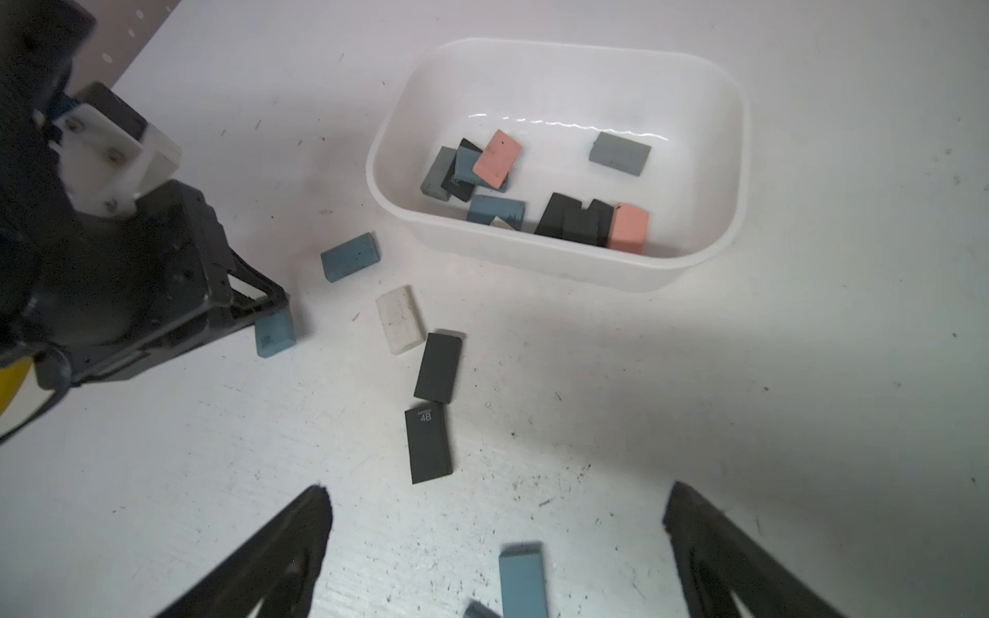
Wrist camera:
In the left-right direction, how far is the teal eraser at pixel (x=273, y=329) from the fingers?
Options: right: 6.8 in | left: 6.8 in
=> left: 6.8 in
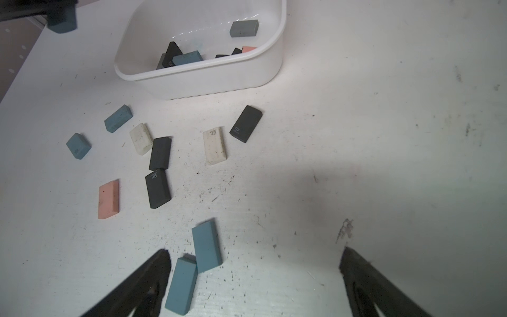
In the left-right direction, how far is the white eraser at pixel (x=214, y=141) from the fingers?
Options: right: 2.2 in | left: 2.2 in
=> left: 2.2 in
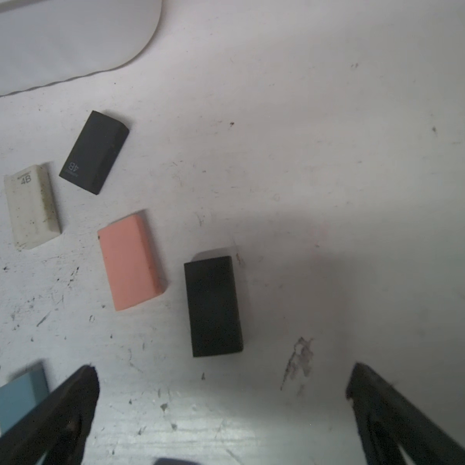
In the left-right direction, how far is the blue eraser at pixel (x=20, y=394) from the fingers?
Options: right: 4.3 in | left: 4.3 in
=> left: 4.3 in
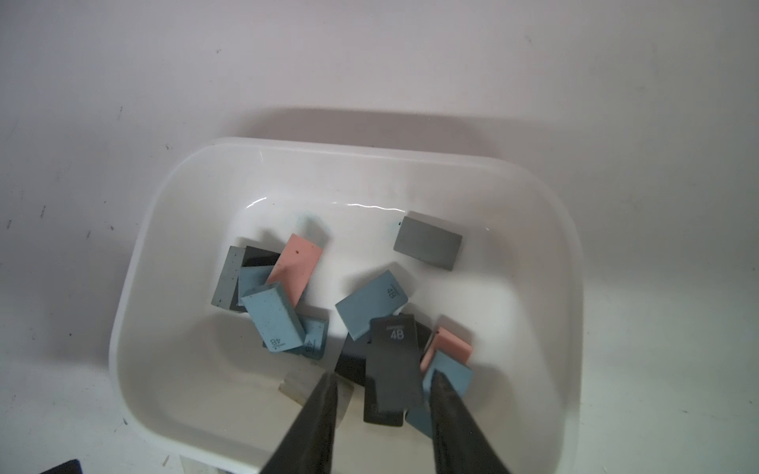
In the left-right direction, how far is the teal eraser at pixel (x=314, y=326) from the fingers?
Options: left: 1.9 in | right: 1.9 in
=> left: 1.9 in
